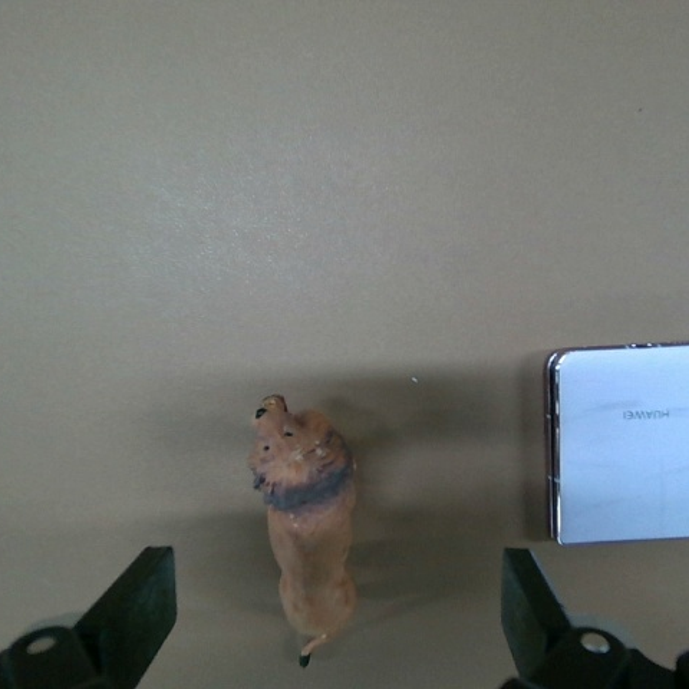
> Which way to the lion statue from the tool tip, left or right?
Left.
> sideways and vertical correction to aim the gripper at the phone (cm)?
Right 12.4 cm, up 1.6 cm.
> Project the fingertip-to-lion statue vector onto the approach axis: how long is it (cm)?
2.6 cm.
